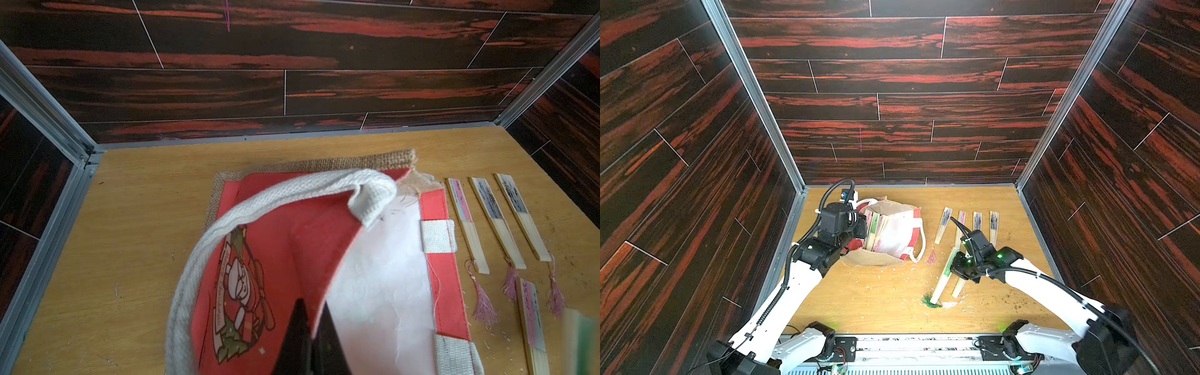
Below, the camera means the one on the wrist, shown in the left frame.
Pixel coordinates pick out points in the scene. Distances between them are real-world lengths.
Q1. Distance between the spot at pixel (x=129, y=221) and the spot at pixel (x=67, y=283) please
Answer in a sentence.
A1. The Euclidean distance from the spot at pixel (x=129, y=221) to the spot at pixel (x=67, y=283) measures 109 mm.

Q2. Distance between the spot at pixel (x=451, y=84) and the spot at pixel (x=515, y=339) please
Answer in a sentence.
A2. The Euclidean distance from the spot at pixel (x=451, y=84) to the spot at pixel (x=515, y=339) measures 521 mm.

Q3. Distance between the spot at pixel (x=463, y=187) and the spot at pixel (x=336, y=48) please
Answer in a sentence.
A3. The Euclidean distance from the spot at pixel (x=463, y=187) to the spot at pixel (x=336, y=48) measures 422 mm.

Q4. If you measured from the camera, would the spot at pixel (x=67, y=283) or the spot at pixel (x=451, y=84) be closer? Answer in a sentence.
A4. Comparing how far the spot at pixel (x=67, y=283) and the spot at pixel (x=451, y=84) are from the camera, the nearer is the spot at pixel (x=67, y=283).

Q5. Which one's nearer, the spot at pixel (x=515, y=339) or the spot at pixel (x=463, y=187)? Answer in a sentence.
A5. Between the spot at pixel (x=515, y=339) and the spot at pixel (x=463, y=187), the one more in the foreground is the spot at pixel (x=515, y=339).

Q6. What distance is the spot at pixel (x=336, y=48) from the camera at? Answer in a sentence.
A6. Relative to the camera, the spot at pixel (x=336, y=48) sits at a depth of 410 mm.

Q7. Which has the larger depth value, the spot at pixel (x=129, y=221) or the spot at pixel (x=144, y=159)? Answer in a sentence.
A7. Between the spot at pixel (x=129, y=221) and the spot at pixel (x=144, y=159), the one lying at greater depth is the spot at pixel (x=144, y=159).

